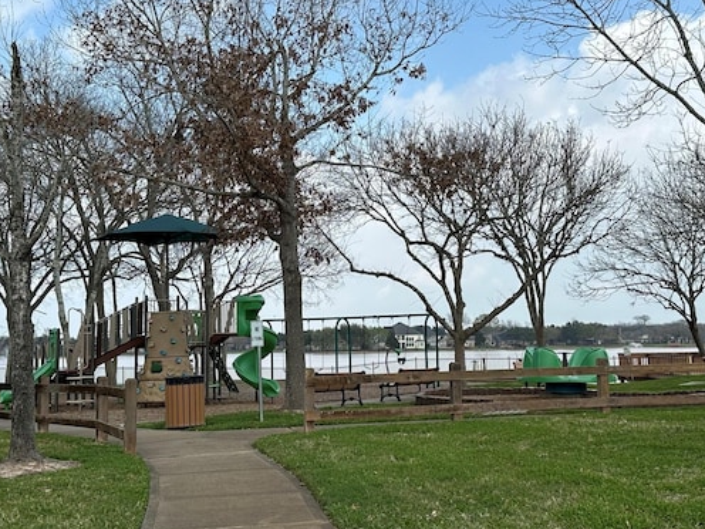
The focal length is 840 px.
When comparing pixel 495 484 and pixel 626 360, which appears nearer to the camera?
pixel 495 484

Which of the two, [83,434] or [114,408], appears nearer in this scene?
[83,434]

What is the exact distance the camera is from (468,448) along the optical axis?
10.9m

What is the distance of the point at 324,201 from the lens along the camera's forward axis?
22.3 meters

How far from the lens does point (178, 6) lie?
64.1 feet

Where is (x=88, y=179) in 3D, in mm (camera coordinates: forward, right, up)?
(19786, -6309, 2024)

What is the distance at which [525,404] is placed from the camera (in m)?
15.2

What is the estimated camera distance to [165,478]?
9.56 m

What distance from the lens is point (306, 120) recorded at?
789 inches

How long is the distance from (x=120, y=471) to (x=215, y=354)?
622 inches

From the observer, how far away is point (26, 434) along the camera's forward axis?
10976 mm

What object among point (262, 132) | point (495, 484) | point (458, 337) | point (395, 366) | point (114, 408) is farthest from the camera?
point (395, 366)

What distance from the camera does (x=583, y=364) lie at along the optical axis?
70.9 feet

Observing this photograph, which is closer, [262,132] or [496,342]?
[262,132]

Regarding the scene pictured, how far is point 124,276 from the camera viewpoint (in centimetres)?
3619

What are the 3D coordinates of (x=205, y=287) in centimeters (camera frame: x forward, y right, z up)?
(3166, -560, -89)

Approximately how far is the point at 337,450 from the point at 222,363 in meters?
16.2

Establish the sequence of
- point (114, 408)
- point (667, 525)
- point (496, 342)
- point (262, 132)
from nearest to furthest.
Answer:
1. point (667, 525)
2. point (262, 132)
3. point (114, 408)
4. point (496, 342)

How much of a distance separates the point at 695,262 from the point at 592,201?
10.1 m

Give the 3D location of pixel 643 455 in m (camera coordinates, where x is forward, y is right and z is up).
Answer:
(9.94, 3.40, -2.24)

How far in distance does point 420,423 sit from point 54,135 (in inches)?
365

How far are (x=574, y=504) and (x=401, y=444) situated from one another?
4.39 m

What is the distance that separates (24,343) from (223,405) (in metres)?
12.0
